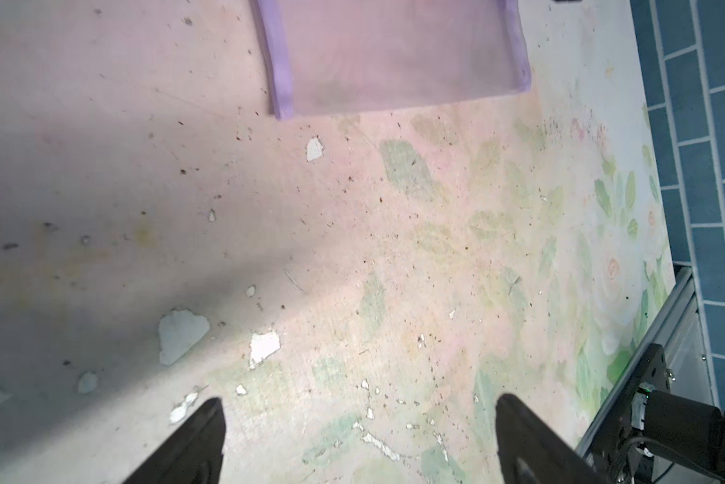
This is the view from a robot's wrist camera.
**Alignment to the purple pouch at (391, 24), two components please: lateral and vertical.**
1.9 cm right and 9.8 cm up

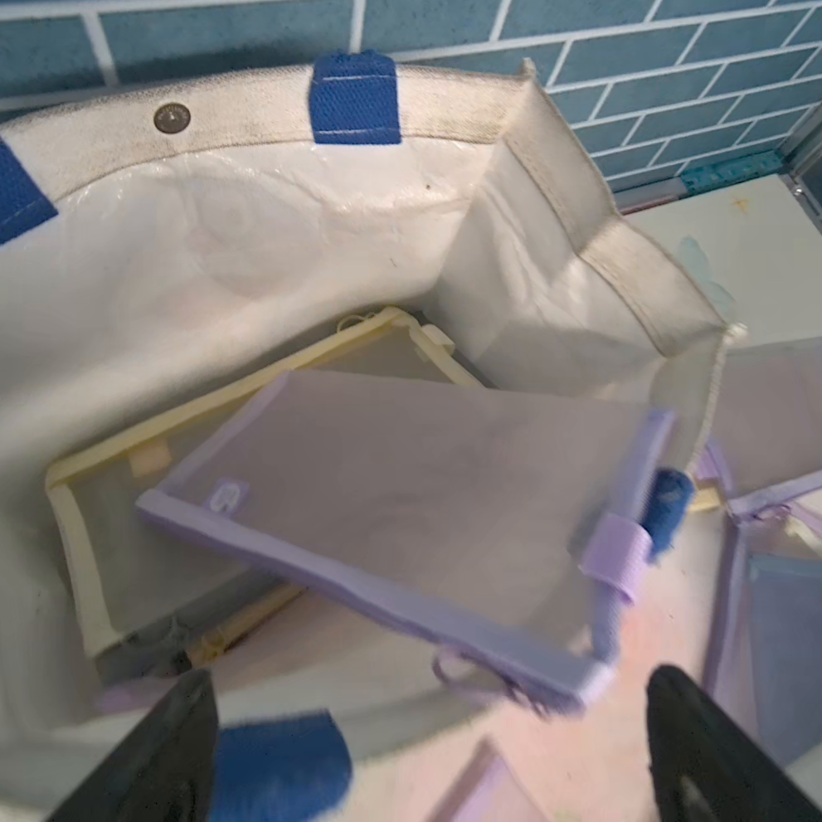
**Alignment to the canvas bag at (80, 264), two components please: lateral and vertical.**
14.5 cm left and 1.6 cm up

